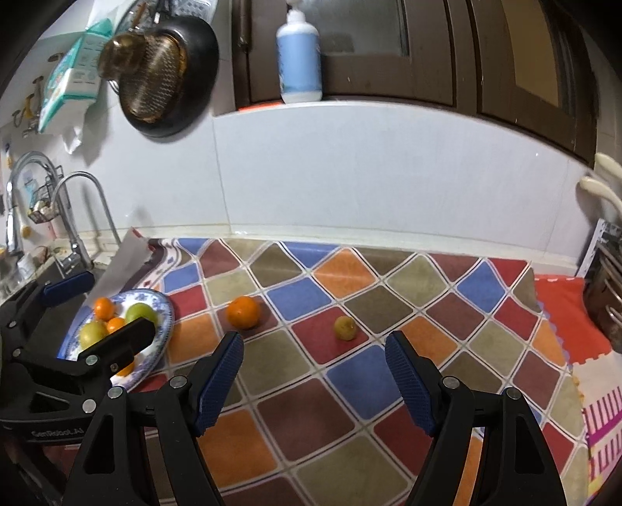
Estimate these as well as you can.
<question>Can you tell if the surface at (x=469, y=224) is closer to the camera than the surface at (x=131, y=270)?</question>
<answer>yep</answer>
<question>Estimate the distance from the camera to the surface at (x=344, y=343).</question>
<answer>~26 cm</answer>
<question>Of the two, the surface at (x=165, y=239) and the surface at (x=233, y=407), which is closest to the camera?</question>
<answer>the surface at (x=233, y=407)</answer>
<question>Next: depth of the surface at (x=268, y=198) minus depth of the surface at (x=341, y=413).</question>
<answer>~17 cm</answer>
